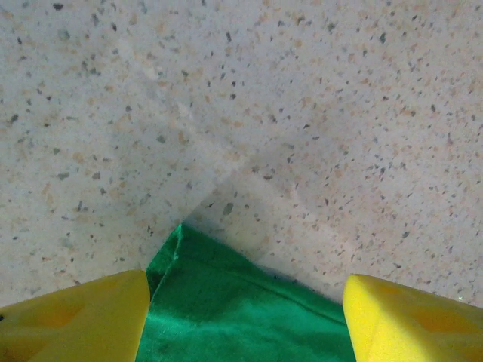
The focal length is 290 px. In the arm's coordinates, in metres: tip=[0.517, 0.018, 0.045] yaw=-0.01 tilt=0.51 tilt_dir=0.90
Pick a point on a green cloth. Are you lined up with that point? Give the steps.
Green cloth: pixel (219, 309)
Where the gripper would land: (226, 262)
Error right in the picture ~ -0.004 m
Error up in the picture ~ -0.018 m
Picture right, in the arm's axes = (cos(yaw), sin(yaw)) = (cos(-0.01), sin(-0.01)) = (1.000, -0.010)
Picture up, in the arm's axes = (-sin(yaw), cos(yaw)) = (0.010, 1.000)
Move = error right * picture right + error up * picture up = -0.004 * (1.000, -0.010) + (-0.018) * (0.010, 1.000) = (-0.004, -0.018) m
Goal = tip + move = (0.517, 0.018) + (-0.004, -0.018) = (0.513, 0.000) m
Distance to move = sqrt((-0.004)**2 + (-0.018)**2) = 0.018 m
Lined up (within 0.02 m)? 0.018 < 0.02, so yes
